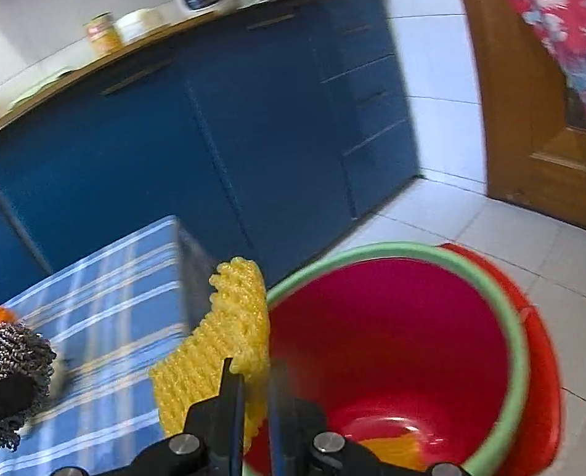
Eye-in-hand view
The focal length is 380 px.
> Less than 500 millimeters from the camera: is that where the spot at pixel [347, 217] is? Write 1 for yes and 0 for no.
0
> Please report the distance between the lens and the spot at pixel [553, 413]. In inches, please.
8.6 inches.
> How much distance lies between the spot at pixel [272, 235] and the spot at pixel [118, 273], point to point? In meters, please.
0.660 meters.
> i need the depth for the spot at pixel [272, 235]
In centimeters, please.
106.4 centimeters.
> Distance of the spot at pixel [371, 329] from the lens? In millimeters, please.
385 millimeters.
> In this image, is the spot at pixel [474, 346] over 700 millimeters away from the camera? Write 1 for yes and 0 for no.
0
